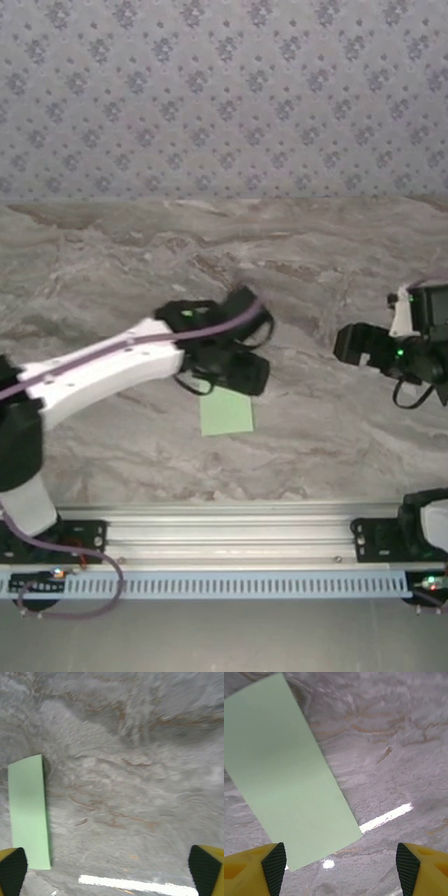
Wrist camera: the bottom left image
<question>gripper has to go left to reach the paper at (28, 808)?
a. No
b. Yes</question>
<answer>b</answer>
<question>Give the depth of the paper at (28, 808) relative to the camera.
a. 33 cm
b. 22 cm
c. 51 cm</question>
<answer>a</answer>
